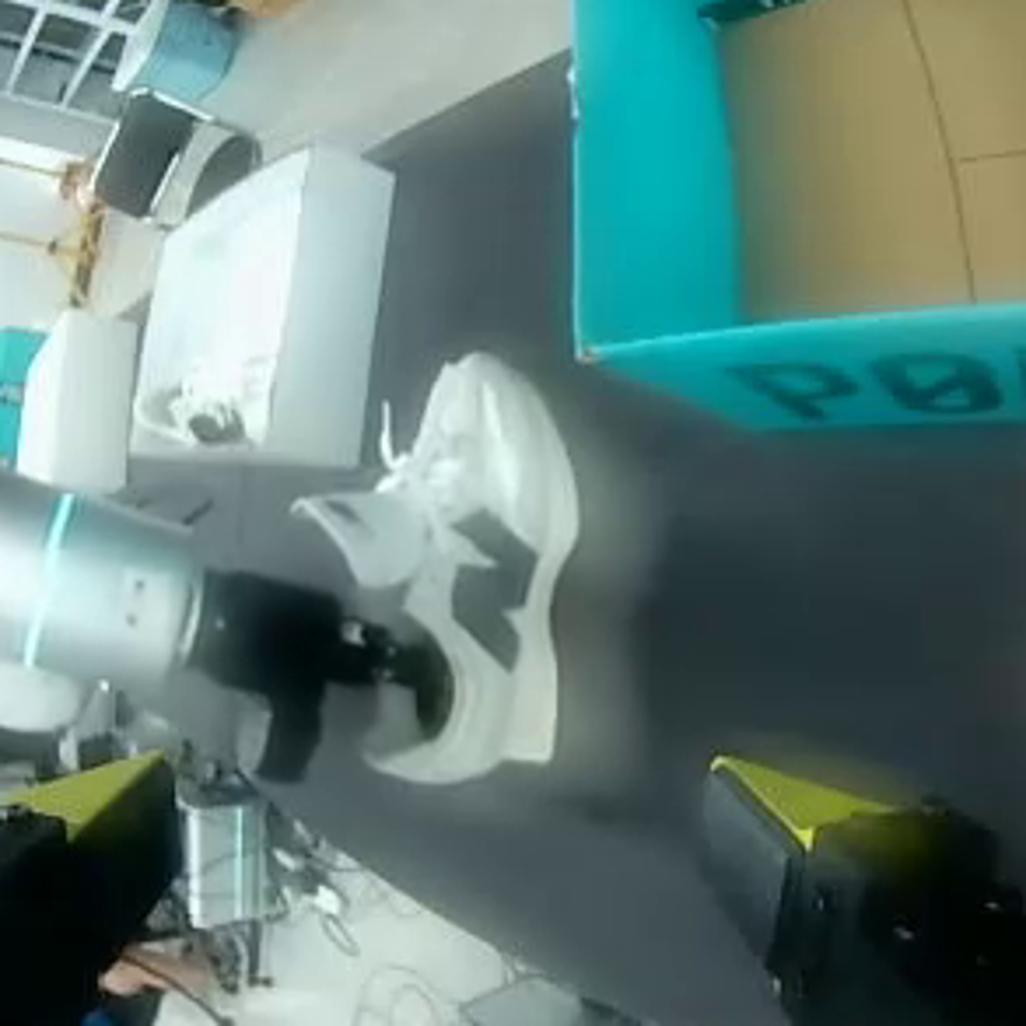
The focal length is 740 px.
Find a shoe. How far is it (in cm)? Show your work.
Position in the image: (467, 527)
Endpoints: (417, 433), (514, 759)
Size in pixels = sqrt((514 - 417)**2 + (759 - 433)**2) = 340 px
Actual size ~ 22.4 cm
Distance = focal length * actual size / size in pixels = 740 * 22.4 / 340 = 48.8 cm
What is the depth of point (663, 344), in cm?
26.1
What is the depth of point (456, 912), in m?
0.524
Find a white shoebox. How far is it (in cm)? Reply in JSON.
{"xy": [218, 327], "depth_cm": 75.6}
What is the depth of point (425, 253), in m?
0.627
